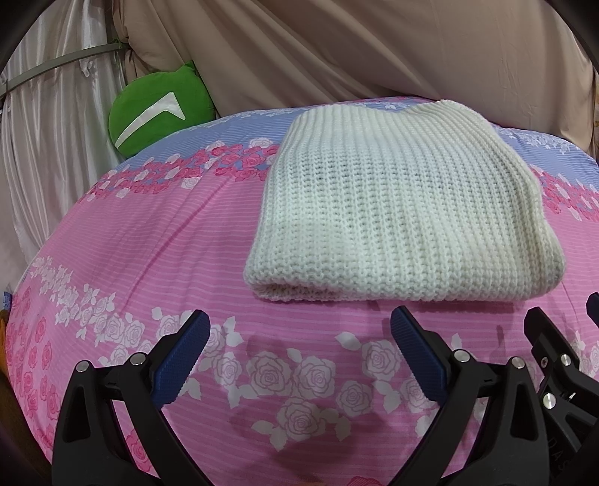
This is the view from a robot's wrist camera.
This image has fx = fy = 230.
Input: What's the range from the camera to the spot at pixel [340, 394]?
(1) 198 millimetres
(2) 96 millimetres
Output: 2
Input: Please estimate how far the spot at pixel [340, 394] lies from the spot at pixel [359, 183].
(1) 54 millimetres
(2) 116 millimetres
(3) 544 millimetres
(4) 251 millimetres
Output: 2
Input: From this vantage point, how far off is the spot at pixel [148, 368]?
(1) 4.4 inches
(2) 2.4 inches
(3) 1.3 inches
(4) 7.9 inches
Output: 2
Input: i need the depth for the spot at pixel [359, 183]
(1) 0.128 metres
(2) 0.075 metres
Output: 1
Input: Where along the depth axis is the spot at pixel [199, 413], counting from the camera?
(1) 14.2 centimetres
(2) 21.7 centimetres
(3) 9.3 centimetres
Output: 3
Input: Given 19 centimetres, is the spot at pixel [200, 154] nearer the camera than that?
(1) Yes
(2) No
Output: 2
